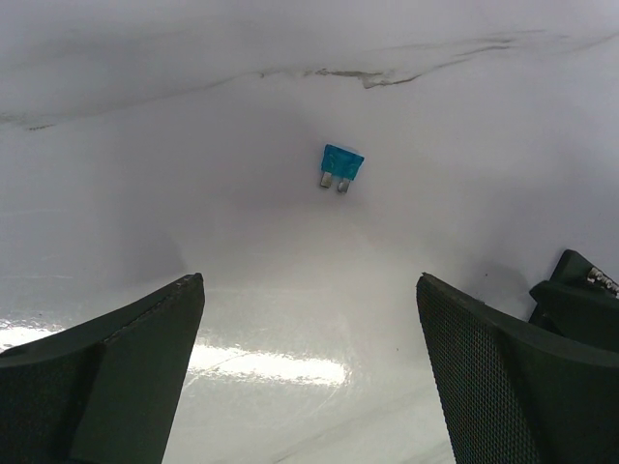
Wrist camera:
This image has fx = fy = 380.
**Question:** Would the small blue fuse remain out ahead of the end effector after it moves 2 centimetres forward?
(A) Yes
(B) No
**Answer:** A

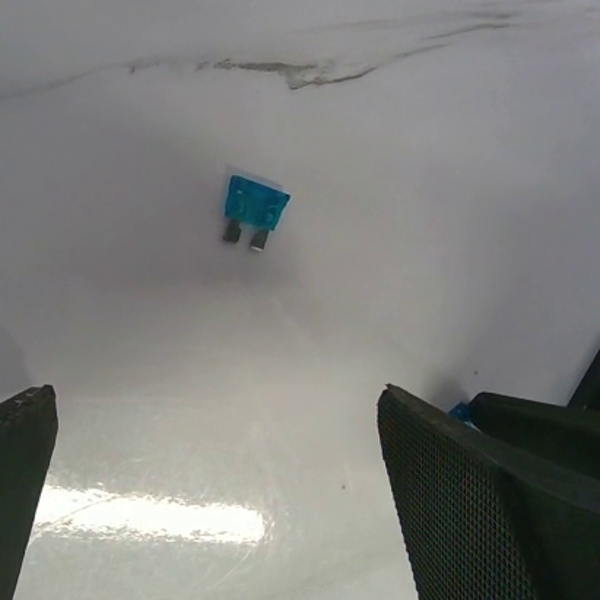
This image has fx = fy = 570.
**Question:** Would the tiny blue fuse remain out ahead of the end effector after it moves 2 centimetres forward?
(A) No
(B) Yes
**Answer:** B

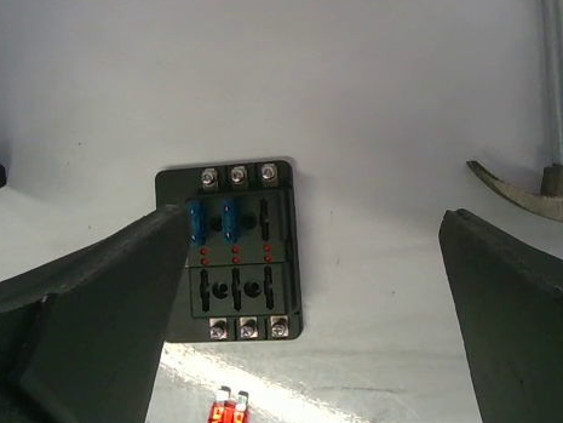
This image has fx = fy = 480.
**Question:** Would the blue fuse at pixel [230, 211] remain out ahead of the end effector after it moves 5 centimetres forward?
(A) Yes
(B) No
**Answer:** B

